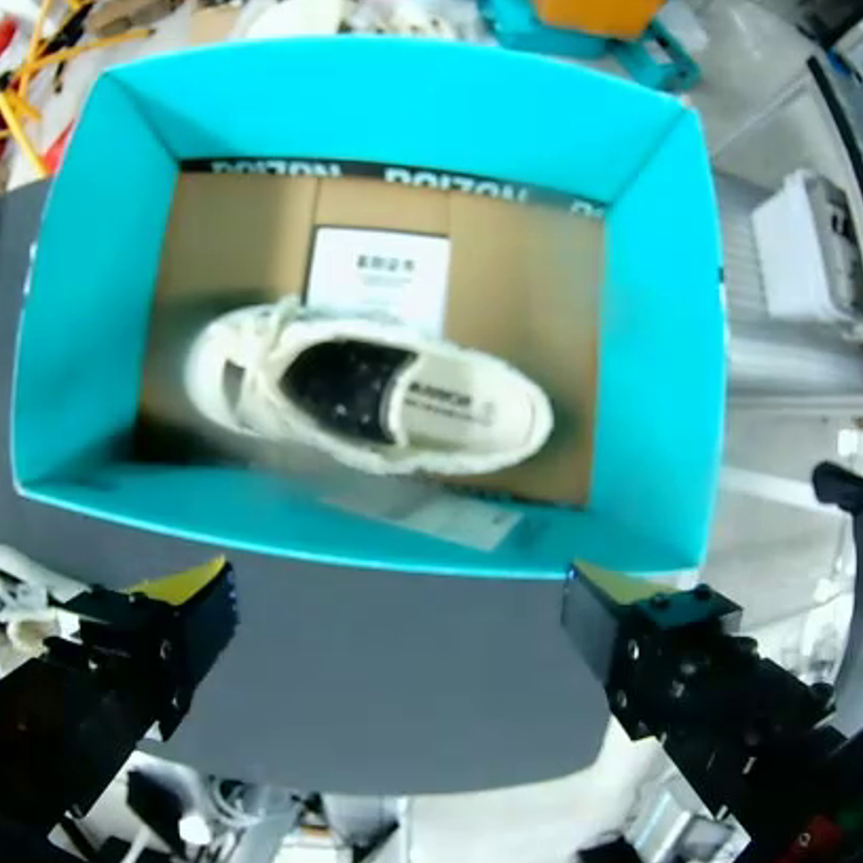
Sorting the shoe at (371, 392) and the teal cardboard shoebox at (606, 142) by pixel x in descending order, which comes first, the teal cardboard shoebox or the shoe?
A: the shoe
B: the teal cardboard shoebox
B
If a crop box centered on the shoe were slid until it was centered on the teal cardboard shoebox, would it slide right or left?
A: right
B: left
A
